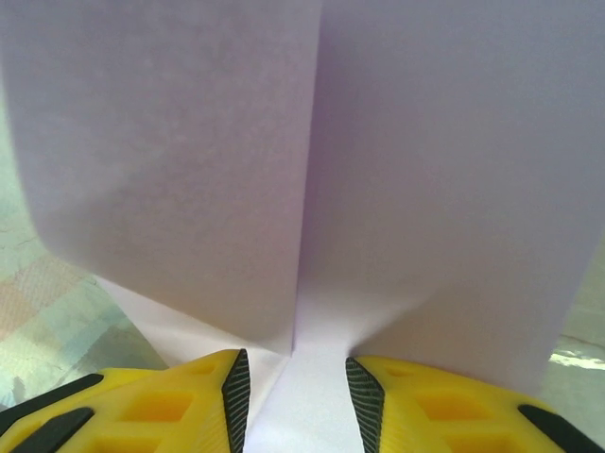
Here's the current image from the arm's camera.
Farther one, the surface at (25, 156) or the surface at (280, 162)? the surface at (25, 156)
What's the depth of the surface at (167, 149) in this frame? 7.7cm
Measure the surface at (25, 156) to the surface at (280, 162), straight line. 8.2cm
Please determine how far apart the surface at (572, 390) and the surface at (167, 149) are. 9.1cm
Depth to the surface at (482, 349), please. 7.0cm
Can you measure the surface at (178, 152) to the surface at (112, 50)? 2.2cm
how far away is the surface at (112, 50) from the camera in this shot 7.0cm
